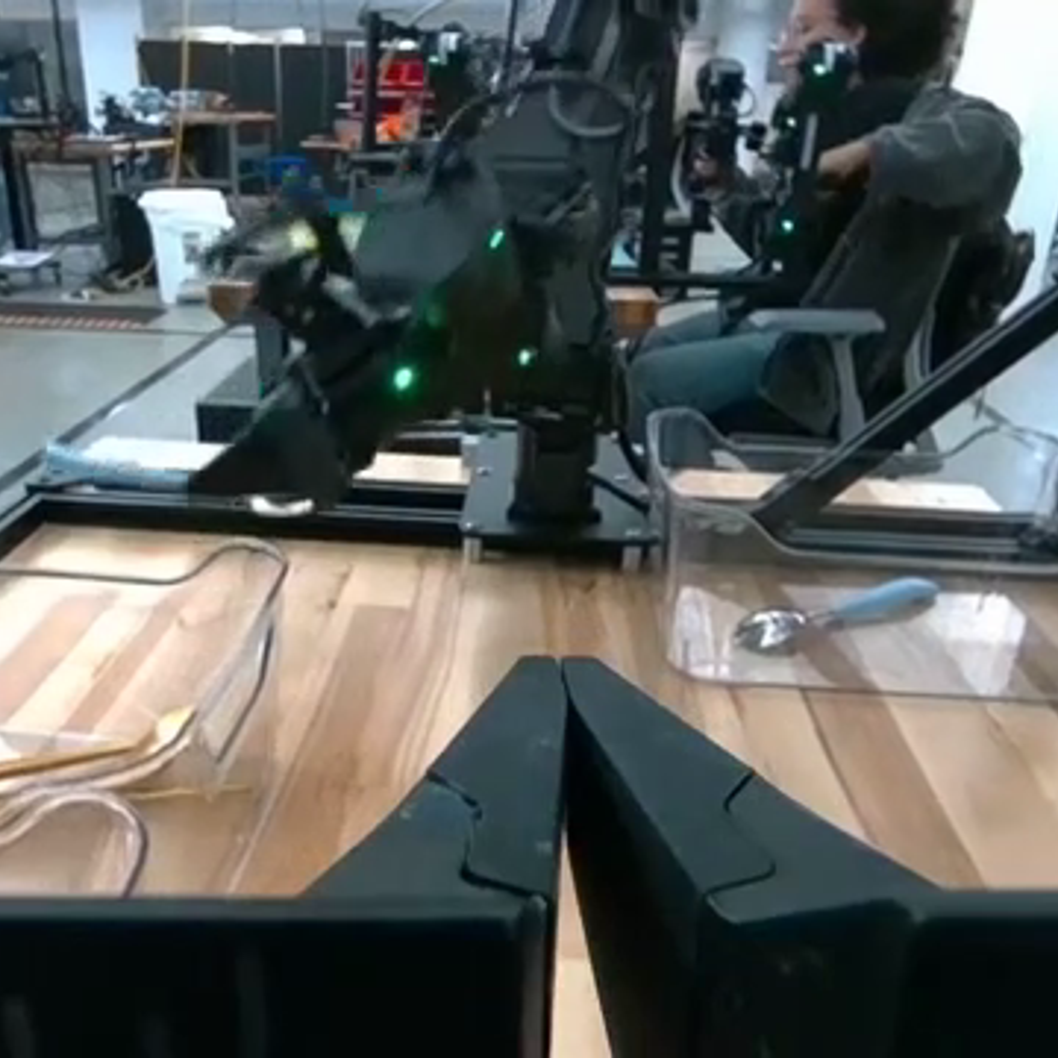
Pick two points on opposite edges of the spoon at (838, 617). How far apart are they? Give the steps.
Actual size ~ 10.4 cm
Endpoints: (737, 640), (935, 596)
Size in the image = sqrt((935 - 737)**2 + (640 - 596)**2) = 203 px
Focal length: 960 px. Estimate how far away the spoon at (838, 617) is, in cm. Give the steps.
Distance from the camera = focal length * actual size / size in the image = 960 * 10.4 / 203 = 49.2 cm
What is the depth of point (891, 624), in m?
0.503
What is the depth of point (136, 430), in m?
3.289
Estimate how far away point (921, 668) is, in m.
0.507
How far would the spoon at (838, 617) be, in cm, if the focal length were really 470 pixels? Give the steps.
Distance from the camera = focal length * actual size / size in the image = 470 * 10.4 / 203 = 24.1 cm
